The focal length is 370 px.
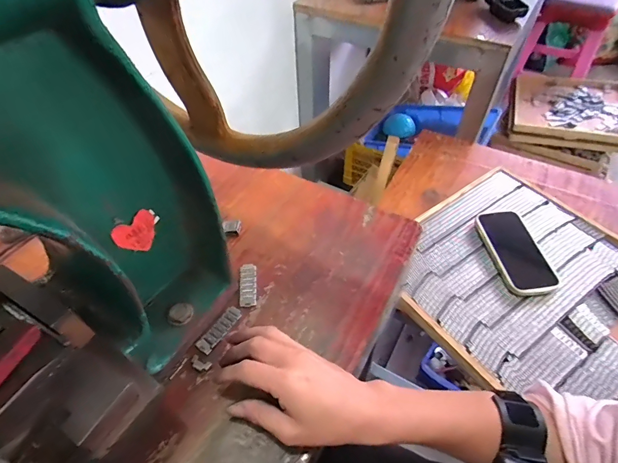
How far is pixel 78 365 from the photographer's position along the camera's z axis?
257mm

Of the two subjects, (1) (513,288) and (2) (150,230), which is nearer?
(2) (150,230)

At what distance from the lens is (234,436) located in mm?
318

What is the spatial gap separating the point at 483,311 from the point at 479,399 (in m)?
0.291

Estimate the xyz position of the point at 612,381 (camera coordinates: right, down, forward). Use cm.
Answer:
(42.2, 20.9, 53.0)

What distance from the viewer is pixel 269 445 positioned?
313mm

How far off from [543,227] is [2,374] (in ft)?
2.617

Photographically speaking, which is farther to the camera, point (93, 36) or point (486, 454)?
point (486, 454)

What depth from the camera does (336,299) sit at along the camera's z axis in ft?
1.317

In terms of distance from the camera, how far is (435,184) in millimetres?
812

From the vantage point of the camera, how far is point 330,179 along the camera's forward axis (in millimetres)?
1374

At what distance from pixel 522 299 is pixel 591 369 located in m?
0.125

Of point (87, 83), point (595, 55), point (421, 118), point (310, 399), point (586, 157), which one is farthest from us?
point (595, 55)

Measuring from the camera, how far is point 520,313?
1.957ft

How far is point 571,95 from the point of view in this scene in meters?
1.597

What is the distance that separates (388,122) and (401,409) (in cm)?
120.8

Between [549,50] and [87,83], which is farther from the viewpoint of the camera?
[549,50]

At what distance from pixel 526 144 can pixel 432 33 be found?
1.573 meters

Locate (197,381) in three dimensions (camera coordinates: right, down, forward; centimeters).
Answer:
(-10.5, 14.1, 34.8)

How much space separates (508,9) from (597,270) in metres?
0.571

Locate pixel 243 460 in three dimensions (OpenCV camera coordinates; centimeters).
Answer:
(-5.4, 18.9, 30.7)

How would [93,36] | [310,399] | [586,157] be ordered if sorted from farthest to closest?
[586,157]
[310,399]
[93,36]

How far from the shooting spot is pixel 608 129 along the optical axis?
54.79 inches
